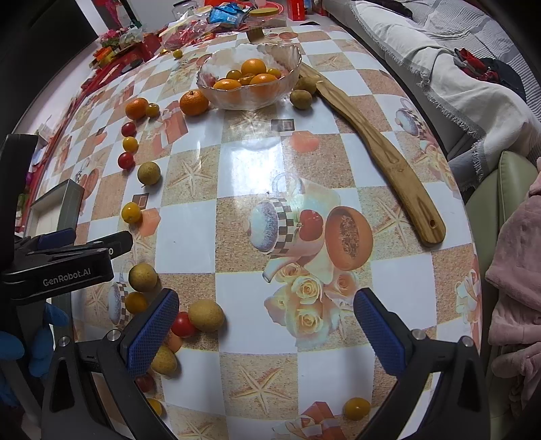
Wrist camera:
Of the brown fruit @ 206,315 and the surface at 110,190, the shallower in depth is the brown fruit @ 206,315.
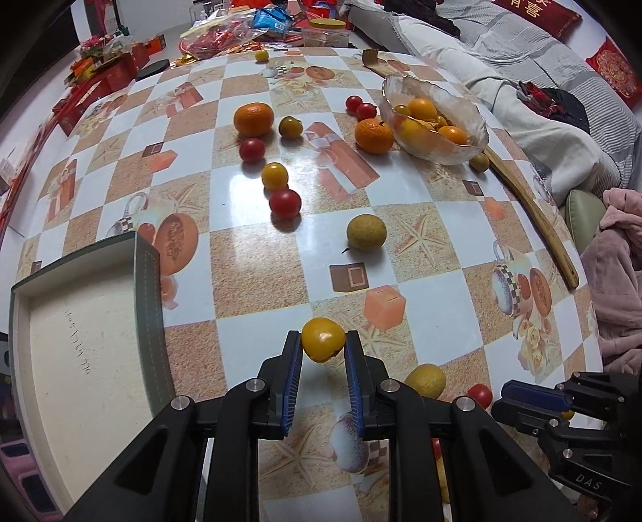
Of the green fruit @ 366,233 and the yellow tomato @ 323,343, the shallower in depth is the yellow tomato.
